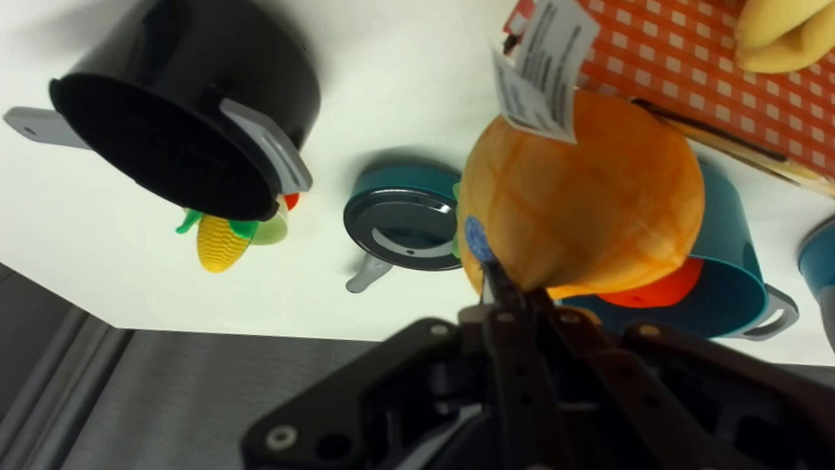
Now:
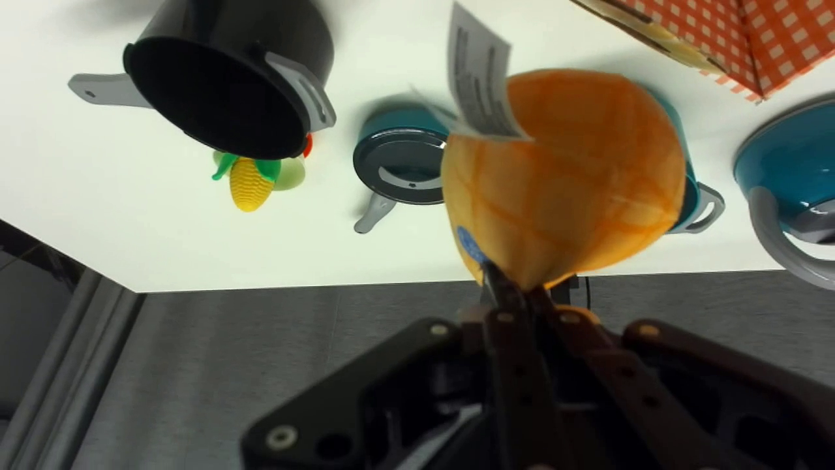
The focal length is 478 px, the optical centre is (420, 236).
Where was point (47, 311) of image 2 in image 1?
[41, 328]
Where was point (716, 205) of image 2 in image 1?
[787, 312]
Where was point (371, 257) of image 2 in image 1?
[366, 314]
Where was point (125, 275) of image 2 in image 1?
[103, 310]
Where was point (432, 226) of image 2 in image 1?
[435, 289]
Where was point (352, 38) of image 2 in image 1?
[345, 81]
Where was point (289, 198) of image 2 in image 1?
[270, 252]
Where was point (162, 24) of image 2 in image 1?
[98, 58]
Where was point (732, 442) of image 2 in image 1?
on the gripper
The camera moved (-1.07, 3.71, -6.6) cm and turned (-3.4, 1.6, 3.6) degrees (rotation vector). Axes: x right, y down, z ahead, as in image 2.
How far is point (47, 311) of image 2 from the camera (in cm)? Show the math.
Match in image 1: (41, 328)
Lens distortion: small
Corrected for the turn = (41, 328) rotated by (3.4, -1.6, -3.6) degrees = (29, 325)
Parallax in x = 29 - 47 = -18 px
Pixels from centre = 29 - 420 = -391 px
Depth = (focal length * move right - pixels from centre * move ahead) / parallax = (478 * (-1.07) - (-391) * (-6.6)) / (-18) = (-511.46 - 2580.6) / (-18) = -3092.06 / (-18) = 171.8 cm
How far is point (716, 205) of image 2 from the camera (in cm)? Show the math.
Match in image 1: (787, 312)
Lens distortion: small
Corrected for the turn = (787, 312) rotated by (3.4, -1.6, -3.6) degrees = (767, 260)
Parallax in y = 260 - 205 = 55 px
Pixels from centre = 260 - 236 = 24 px
Depth = (focal length * move down - pixels from centre * move ahead) / parallax = (478 * 3.71 - 24 * (-6.6)) / 55 = (1773.38 - (-158.4)) / 55 = 1931.78 / 55 = 35.1 cm
